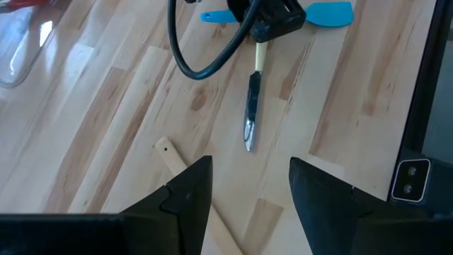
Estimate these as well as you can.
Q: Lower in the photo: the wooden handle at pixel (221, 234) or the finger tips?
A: the wooden handle at pixel (221, 234)
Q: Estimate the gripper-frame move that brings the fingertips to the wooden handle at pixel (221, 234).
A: left 0.019 meters, then down 0.153 meters, then forward 0.116 meters
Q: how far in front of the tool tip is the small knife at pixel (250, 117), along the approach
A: about 0.187 meters
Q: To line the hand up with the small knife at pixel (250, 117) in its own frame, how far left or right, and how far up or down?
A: right 0.018 meters, then down 0.032 meters
